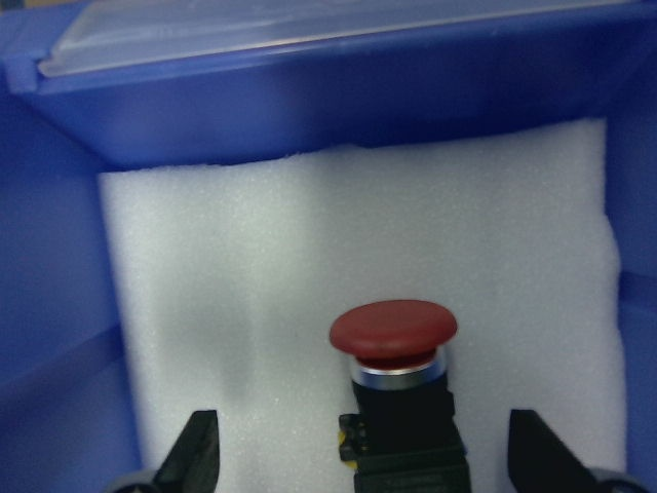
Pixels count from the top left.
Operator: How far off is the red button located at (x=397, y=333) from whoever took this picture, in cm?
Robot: Estimated at 13.3 cm.
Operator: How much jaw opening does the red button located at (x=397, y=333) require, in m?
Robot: That'd be about 0.036 m.
